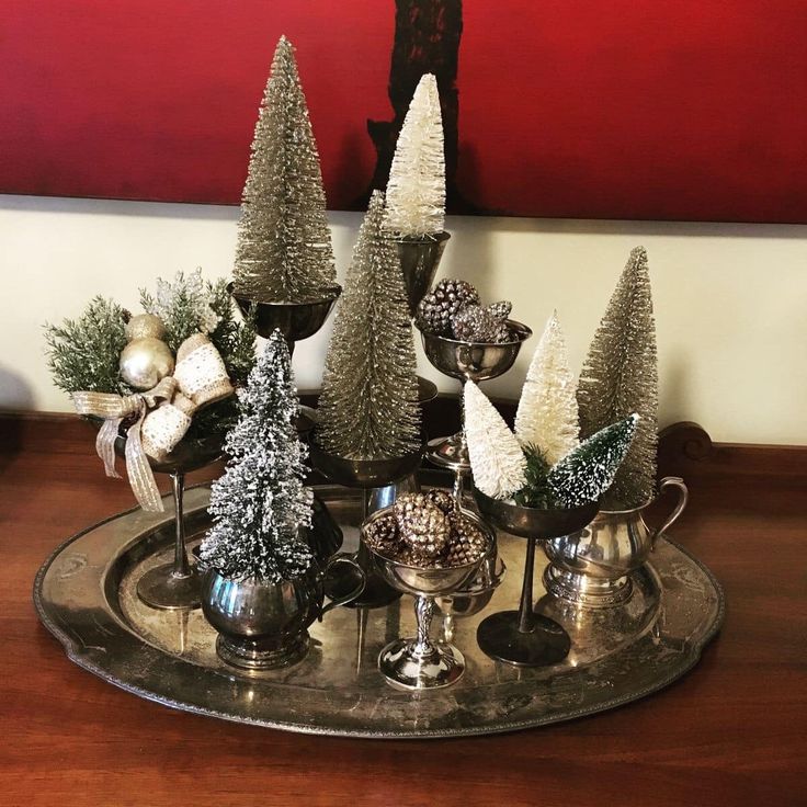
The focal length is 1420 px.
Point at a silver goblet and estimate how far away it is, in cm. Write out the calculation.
Position in the image: (181, 570)
Opposite edges: (170, 610), (185, 439)
Span in pixels = √((185 − 170)² + (610 − 439)²) = 172 px
Actual span ≈ 13.8 cm
Distance from the camera = focal length × actual span / span in pixels = 1420 × 13.8 / 172 = 113.9 cm
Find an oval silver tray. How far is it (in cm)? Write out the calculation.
Position in the image: (357, 640)
Opposite edges: (45, 624), (697, 657)
Span in pixels = √((697 − 45)² + (657 − 624)²) = 653 px
Actual span ≈ 49.2 cm
Distance from the camera = focal length × actual span / span in pixels = 1420 × 49.2 / 653 = 107.0 cm
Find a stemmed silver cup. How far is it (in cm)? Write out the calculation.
Position in the image: (425, 589)
Opposite edges: (388, 508), (421, 688)
Span in pixels = √((421 − 388)² + (688 − 508)²) = 183 px
Actual span ≈ 13.5 cm
Distance from the camera = focal length × actual span / span in pixels = 1420 × 13.5 / 183 = 104.8 cm
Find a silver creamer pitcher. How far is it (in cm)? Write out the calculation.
Position in the image: (605, 554)
Opposite edges: (553, 595), (686, 490)
Span in pixels = √((686 − 553)² + (595 − 490)²) = 169 px
Actual span ≈ 13.8 cm
Distance from the camera = focal length × actual span / span in pixels = 1420 × 13.8 / 169 = 116.0 cm
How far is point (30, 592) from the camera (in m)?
1.117
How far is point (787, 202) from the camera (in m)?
1.258
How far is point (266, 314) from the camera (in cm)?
112.2
